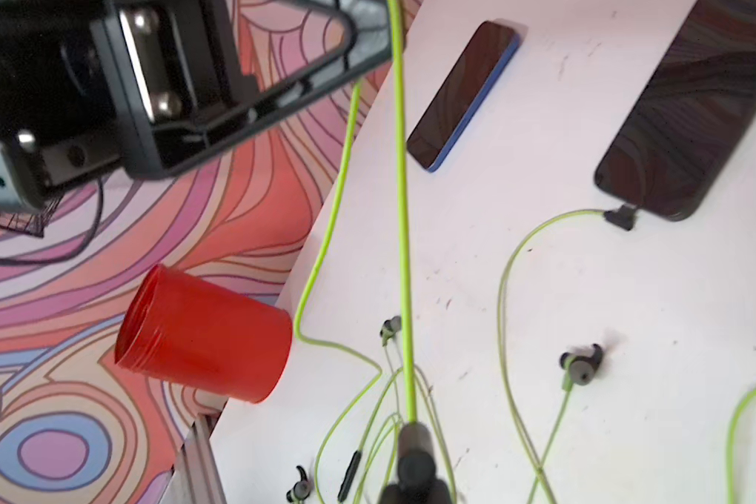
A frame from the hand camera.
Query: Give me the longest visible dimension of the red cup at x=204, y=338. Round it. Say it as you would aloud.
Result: Eighteen centimetres
